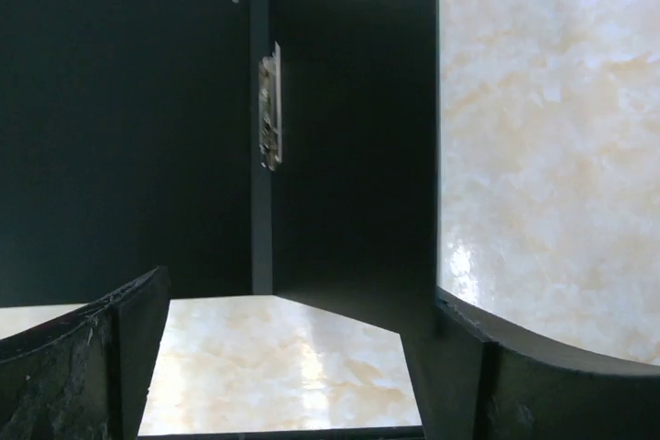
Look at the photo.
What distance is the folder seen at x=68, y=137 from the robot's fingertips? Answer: About 21.8 centimeters from the folder seen at x=68, y=137.
